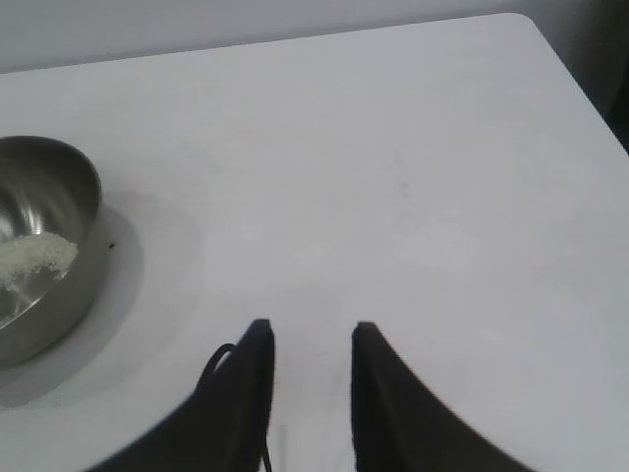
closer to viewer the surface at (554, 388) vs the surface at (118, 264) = surface at (554, 388)
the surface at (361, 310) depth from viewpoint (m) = 0.404
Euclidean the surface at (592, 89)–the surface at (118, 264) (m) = 0.738
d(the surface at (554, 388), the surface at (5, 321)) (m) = 0.435
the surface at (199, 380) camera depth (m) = 0.381
